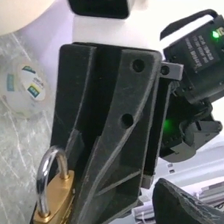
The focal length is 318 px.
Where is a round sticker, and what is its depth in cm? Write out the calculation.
Pixel: (22, 87)
Edges: (10, 60), (34, 114)
Size in pixels = √((34 − 10)² + (114 − 60)²) = 59 px
Actual size ≈ 10.9 cm
Distance = focal length × actual size ÷ size in pixels = 318 × 10.9 ÷ 59 = 58.7 cm
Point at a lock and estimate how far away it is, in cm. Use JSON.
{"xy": [54, 212], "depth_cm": 15.2}
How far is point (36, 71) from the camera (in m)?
0.63
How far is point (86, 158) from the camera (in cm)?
19.4
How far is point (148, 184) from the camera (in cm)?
22.4
